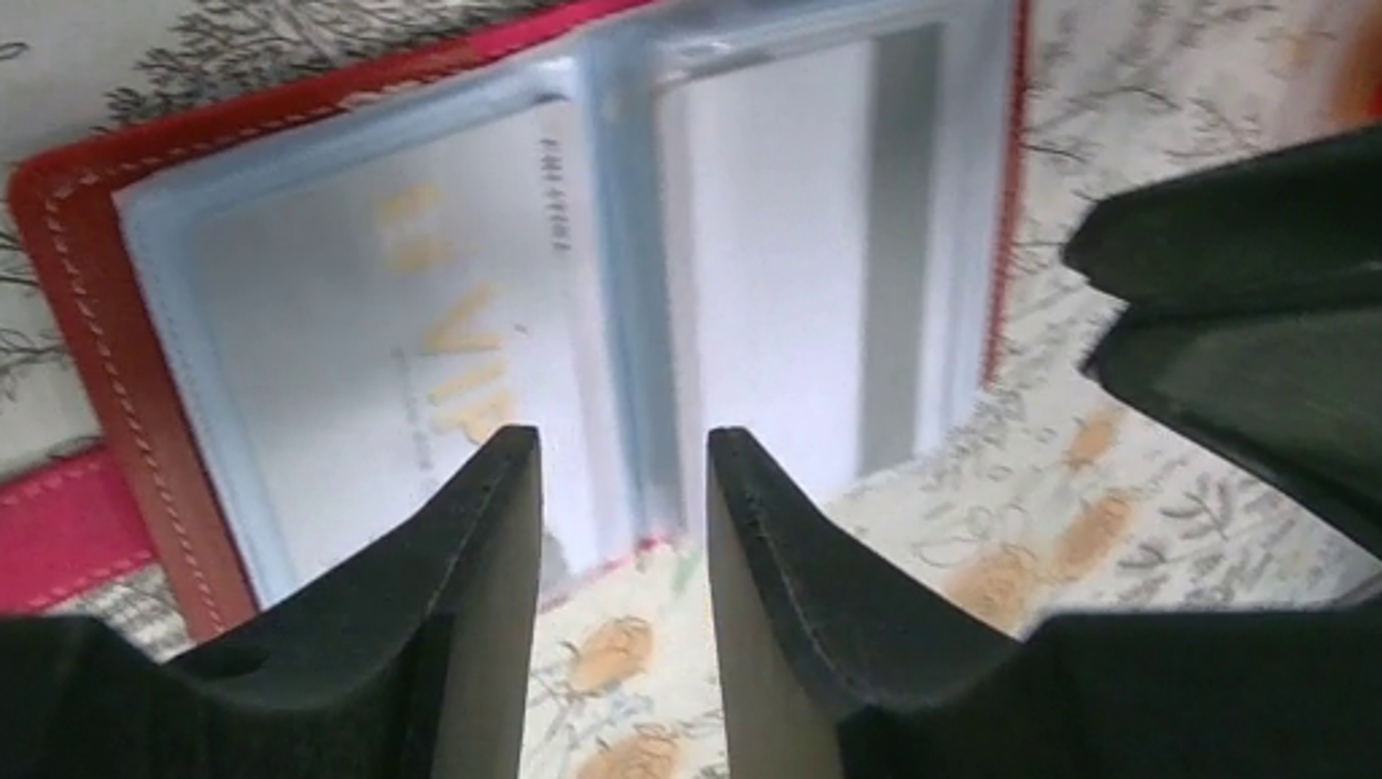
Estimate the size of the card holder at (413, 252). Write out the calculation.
Actual span ≈ 14.6 cm
Opposite edges: (106, 428), (1013, 162)
Apparent span = sqrt((1013 - 106)^2 + (428 - 162)^2) = 945 px
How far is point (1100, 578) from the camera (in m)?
0.327
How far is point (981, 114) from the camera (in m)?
0.187
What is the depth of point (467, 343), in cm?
16.7
